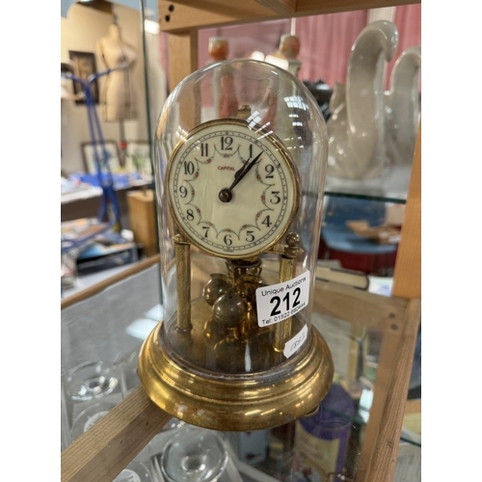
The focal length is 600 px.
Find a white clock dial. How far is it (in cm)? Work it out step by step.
Pixel: (232, 188)
Edge pixels: (203, 123), (259, 252)
Span in pixels = sqrt((259 - 203)^2 + (252 - 123)^2) = 141 px
Physical span: about 10.8 cm
Depth = focal length * physical span / span in pixels = 600 * 10.8 / 141 = 46.0 cm
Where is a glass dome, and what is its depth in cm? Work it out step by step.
Pixel: (237, 245)
Edge pixels: (234, 427), (243, 60)
Span in pixels = sqrt((243 - 234)^2 + (427 - 60)^2) = 367 px
Physical span: about 29.7 cm
Depth = focal length * physical span / span in pixels = 600 * 29.7 / 367 = 48.6 cm
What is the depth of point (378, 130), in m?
0.609
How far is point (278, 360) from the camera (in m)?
0.480
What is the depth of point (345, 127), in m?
0.625
